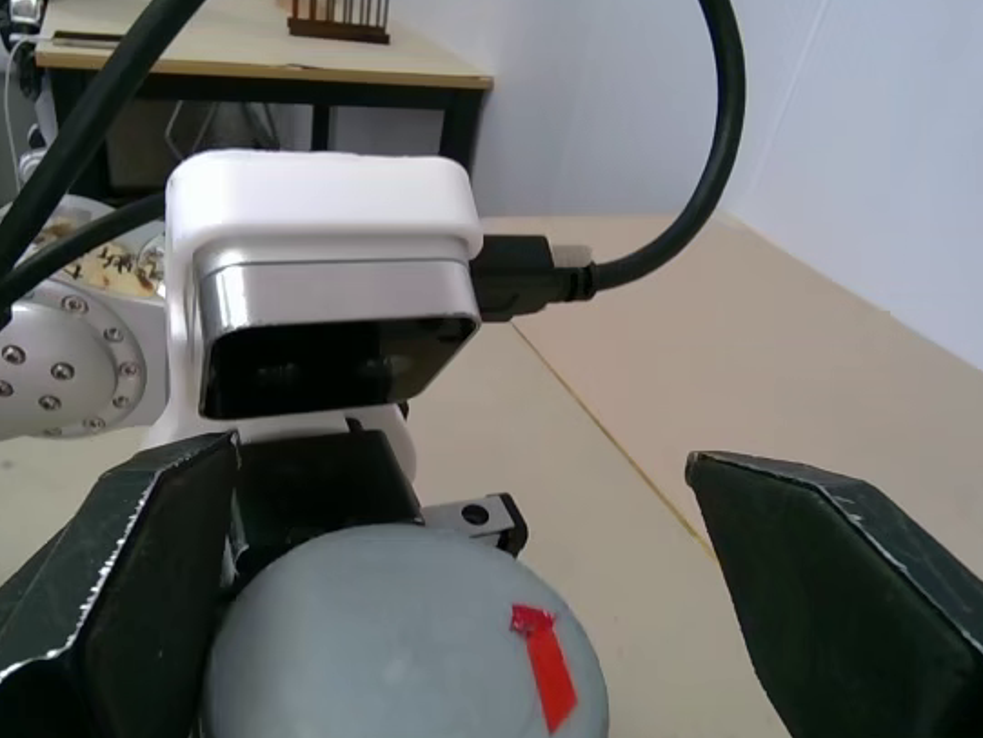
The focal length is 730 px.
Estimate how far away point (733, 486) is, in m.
0.091
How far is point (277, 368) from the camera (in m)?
0.112
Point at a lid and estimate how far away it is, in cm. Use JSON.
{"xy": [406, 689], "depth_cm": 8.3}
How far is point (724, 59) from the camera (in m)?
0.127
